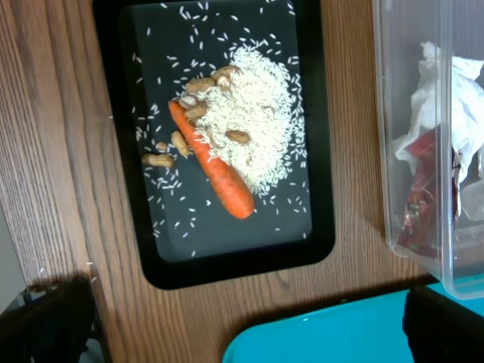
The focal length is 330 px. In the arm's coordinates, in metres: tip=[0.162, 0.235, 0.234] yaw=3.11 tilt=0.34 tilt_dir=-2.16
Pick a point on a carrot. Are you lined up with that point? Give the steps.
Carrot: pixel (232, 191)
Spot straight below the gripper: (205, 177)
Gap right in the picture ≈ 0.024 m
Gap up in the picture ≈ -0.010 m
Picture right, in the arm's axes = (cos(yaw), sin(yaw)) = (cos(3.11), sin(3.11)) = (-1.000, 0.032)
Picture up, in the arm's axes = (-sin(yaw), cos(yaw)) = (-0.032, -1.000)
Move = gap right × picture right + gap up × picture up = 0.024 × (-1.000, 0.032) + (-0.010) × (-0.032, -1.000) = (-0.024, 0.011) m
Goal = tip + move = (0.162, 0.235) + (-0.024, 0.011) = (0.138, 0.246) m
Distance to move = √((-0.024)² + 0.011²) = 0.026 m
Lined up (within 0.02 m)? 0.026 ≥ 0.02, so no
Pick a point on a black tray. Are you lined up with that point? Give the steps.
Black tray: pixel (256, 245)
Spot straight below the gripper: (205, 177)
Gap right in the picture ≈ 0.053 m
Gap up in the picture ≈ -0.075 m
Picture right, in the arm's axes = (cos(yaw), sin(yaw)) = (cos(3.11), sin(3.11)) = (-1.000, 0.032)
Picture up, in the arm's axes = (-sin(yaw), cos(yaw)) = (-0.032, -1.000)
Move = gap right × picture right + gap up × picture up = 0.053 × (-1.000, 0.032) + (-0.075) × (-0.032, -1.000) = (-0.051, 0.077) m
Goal = tip + move = (0.162, 0.235) + (-0.051, 0.077) = (0.111, 0.312) m
Distance to move = √((-0.051)² + 0.077²) = 0.092 m
Lined up (within 0.02 m)? 0.092 ≥ 0.02, so no
